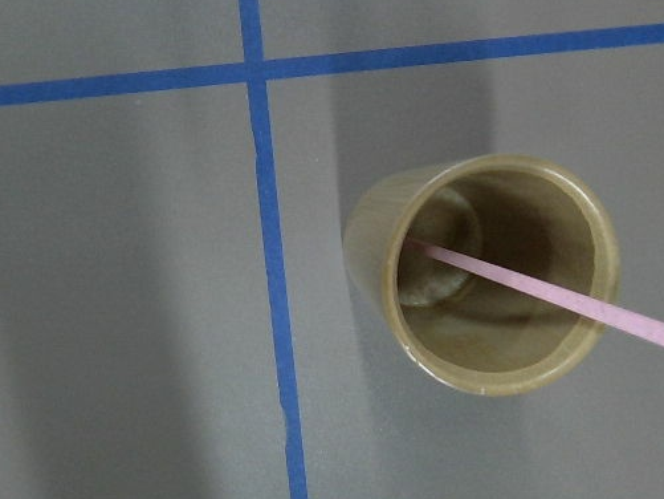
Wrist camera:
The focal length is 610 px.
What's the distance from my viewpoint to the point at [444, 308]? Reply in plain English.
Close to 31.7 centimeters.
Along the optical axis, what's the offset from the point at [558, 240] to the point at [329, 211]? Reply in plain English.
About 8.8 centimeters.
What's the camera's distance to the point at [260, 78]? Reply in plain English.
Close to 31.5 centimeters.
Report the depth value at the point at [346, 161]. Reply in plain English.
32.3 centimeters, roughly.
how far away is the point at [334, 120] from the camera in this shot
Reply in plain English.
Roughly 32.0 centimeters from the viewpoint.
